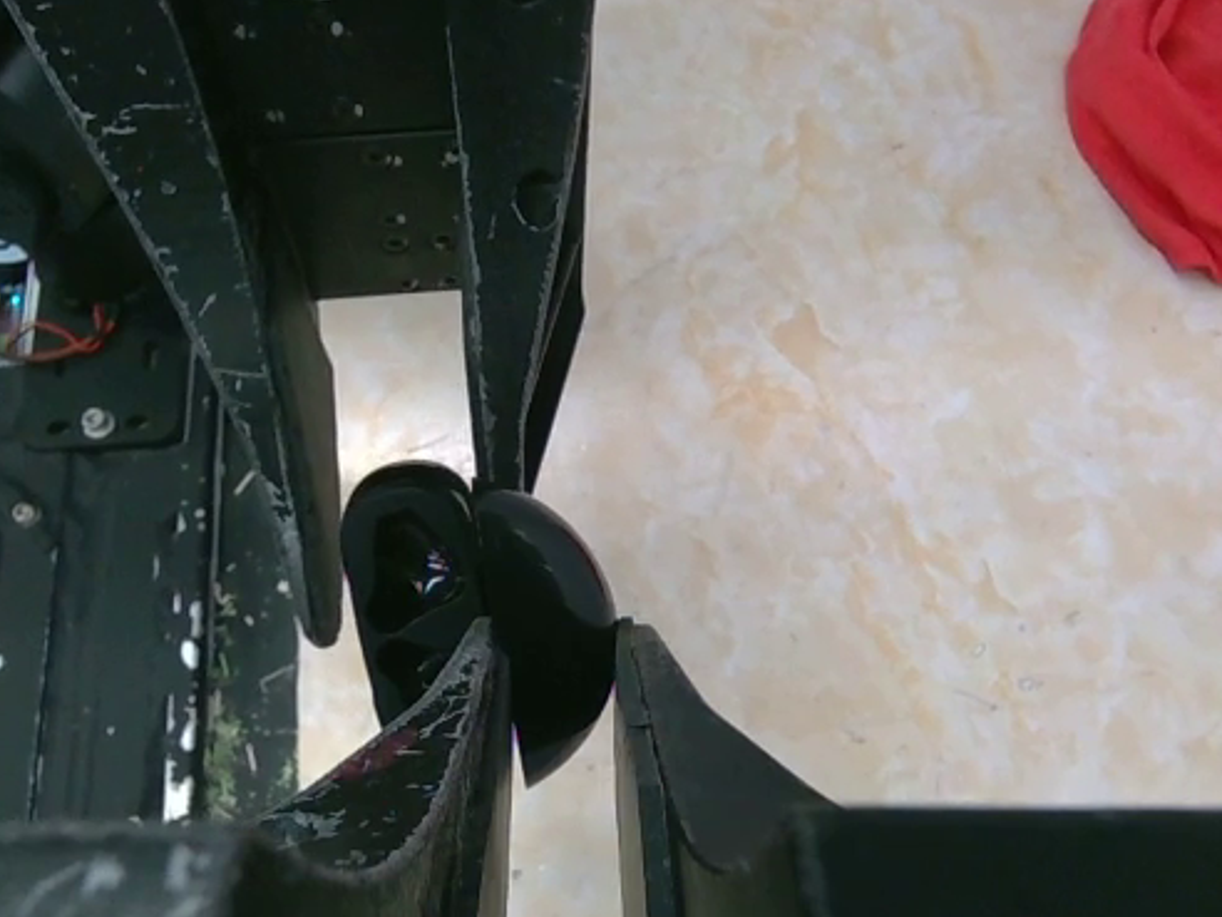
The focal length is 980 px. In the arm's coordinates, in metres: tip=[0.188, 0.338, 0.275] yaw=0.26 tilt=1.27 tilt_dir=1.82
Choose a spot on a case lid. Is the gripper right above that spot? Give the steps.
Case lid: at (545, 615)
Spot straight below the gripper: (576, 642)
Offset right in the image: about -0.005 m
Offset up in the image: about 0.001 m
Image right, in the arm's axes = (cos(yaw), sin(yaw)) = (cos(0.26), sin(0.26)) = (0.966, 0.257)
Image up, in the arm's axes = (-sin(yaw), cos(yaw)) = (-0.257, 0.966)
Move = offset right * image right + offset up * image up = -0.005 * (0.966, 0.257) + 0.001 * (-0.257, 0.966) = (-0.005, 0.000) m
Goal = tip + move = (0.188, 0.338) + (-0.005, 0.000) = (0.183, 0.338) m
Length of the move = sqrt((-0.005)^2 + 0.000^2) = 0.005 m
Lined up (within 0.02 m)? 0.005 < 0.02, so yes
